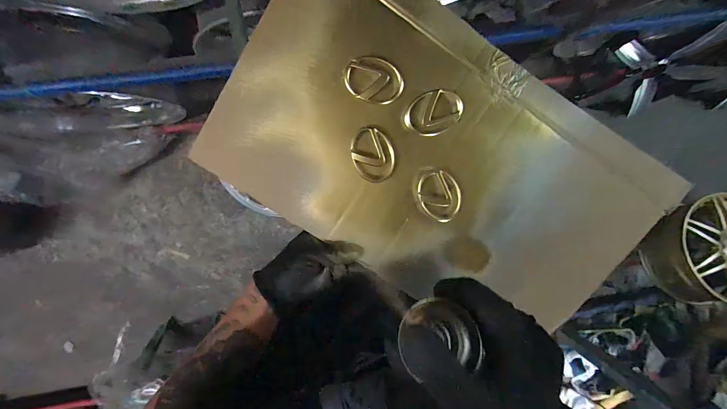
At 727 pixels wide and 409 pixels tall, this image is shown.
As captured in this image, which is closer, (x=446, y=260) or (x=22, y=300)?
(x=446, y=260)

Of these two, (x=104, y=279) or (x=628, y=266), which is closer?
(x=104, y=279)

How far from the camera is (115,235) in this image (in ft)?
4.308

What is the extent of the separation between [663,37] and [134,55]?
1734 mm

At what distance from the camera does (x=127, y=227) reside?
51.87 inches

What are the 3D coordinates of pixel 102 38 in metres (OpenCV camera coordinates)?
(-0.732, -0.467, 0.858)

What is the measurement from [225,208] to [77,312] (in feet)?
3.009

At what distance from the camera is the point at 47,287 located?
136.4 centimetres

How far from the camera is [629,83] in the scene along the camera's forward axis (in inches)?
50.43

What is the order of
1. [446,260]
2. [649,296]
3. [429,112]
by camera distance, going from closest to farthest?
[429,112] < [446,260] < [649,296]

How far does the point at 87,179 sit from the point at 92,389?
30.29 inches

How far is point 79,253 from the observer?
131.0cm

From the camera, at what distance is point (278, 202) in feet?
1.225

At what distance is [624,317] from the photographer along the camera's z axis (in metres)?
1.463

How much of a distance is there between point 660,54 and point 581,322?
1.225m

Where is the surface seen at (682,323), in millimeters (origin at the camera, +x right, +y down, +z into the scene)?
(1496, 559, 1431)

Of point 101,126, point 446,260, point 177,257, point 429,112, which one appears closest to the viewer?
point 429,112

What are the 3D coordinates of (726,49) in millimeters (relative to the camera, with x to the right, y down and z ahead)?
(1524, -651, 1282)

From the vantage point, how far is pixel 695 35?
1020 mm

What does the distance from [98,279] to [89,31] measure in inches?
43.40

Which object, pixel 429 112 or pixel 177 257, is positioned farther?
pixel 177 257

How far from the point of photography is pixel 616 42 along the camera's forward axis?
109.2cm

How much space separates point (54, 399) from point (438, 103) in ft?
7.645
